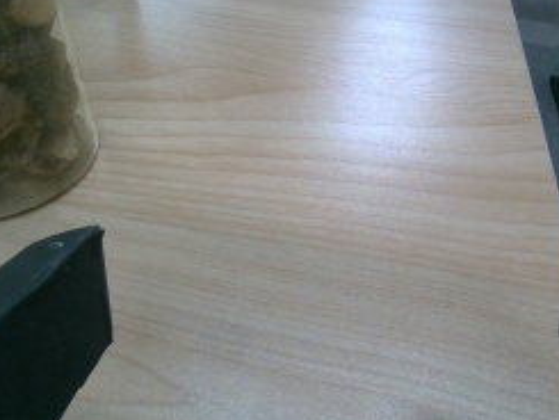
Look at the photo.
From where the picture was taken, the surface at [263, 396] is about 11.9 cm away.
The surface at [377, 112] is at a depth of 19.5 cm.
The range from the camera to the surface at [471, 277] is 14.5 cm.
